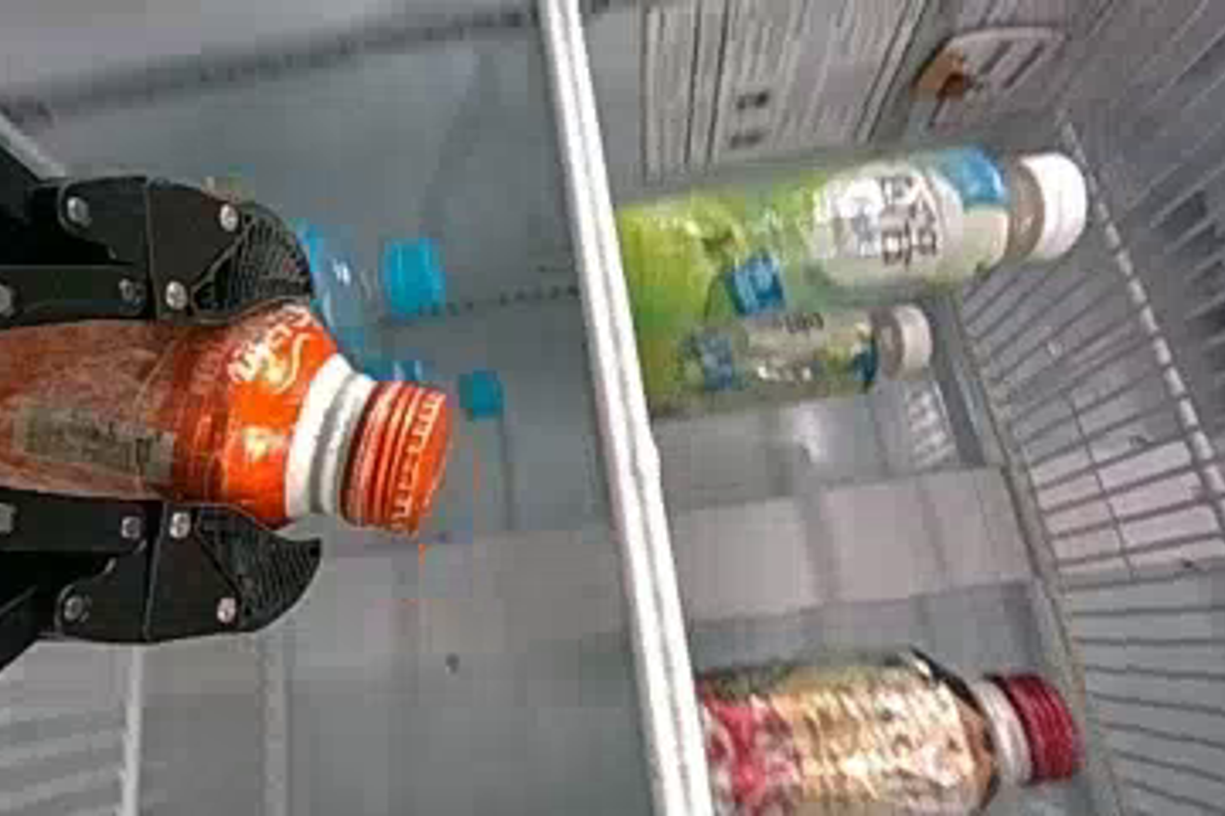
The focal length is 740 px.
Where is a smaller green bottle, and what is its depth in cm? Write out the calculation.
Pixel: (777, 358)
Opposite edges: (681, 370), (931, 340)
Span in the image = sqrt((931 - 681)^2 + (370 - 340)^2) = 252 px
True span ≈ 14.6 cm
Distance from the camera = focal length * true span / span in the image = 740 * 14.6 / 252 = 42.9 cm
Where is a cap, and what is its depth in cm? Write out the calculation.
Pixel: (1053, 168)
Opposite edges: (1053, 153), (1060, 258)
Span in the image = sqrt((1060 - 1053)^2 + (258 - 153)^2) = 105 px
True span ≈ 4.0 cm
Distance from the camera = focal length * true span / span in the image = 740 * 4.0 / 105 = 28.2 cm
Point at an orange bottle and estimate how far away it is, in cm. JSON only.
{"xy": [226, 416], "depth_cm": 14.3}
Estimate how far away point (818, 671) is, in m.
0.262
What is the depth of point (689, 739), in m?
0.206
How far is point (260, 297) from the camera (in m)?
0.155
